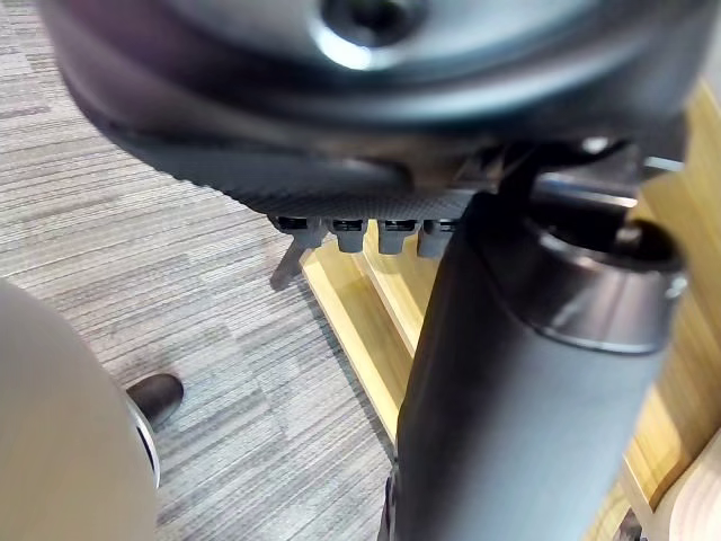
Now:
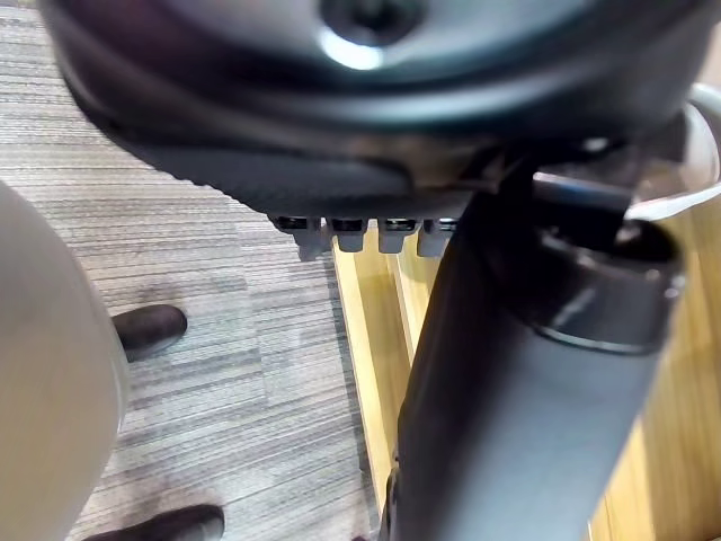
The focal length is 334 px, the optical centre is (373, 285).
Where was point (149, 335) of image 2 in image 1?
[148, 408]
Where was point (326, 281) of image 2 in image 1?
[305, 303]
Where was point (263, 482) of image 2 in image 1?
[305, 516]
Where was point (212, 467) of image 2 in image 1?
[251, 517]
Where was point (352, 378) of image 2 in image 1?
[359, 387]
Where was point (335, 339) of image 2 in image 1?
[331, 356]
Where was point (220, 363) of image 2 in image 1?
[227, 414]
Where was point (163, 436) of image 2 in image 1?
[194, 504]
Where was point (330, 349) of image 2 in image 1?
[330, 367]
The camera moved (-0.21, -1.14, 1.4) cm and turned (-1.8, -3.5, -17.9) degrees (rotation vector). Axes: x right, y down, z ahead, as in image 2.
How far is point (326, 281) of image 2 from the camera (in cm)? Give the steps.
Same point in image 1: (305, 303)
Lens distortion: small
Corrected for the turn = (305, 303) rotated by (1.8, 3.5, 17.9) degrees = (325, 274)
Parallax in y = 274 - 281 = -7 px, too small to triangulate
Depth by eye ≈ 59.2 cm
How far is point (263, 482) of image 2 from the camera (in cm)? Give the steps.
Same point in image 1: (305, 516)
Lens distortion: small
Corrected for the turn = (305, 516) rotated by (1.8, 3.5, 17.9) degrees = (263, 470)
Parallax in y = 470 - 482 = -12 px
Pixels from centre = 470 - 285 = 185 px
Depth = (focal length · move down - pixels from centre · move ahead) / parallax = (334 · (-1.14) - 185 · 1.4) / (-12) = (-380.76 - 259) / (-12) = -639.76 / (-12) = 53.3 cm
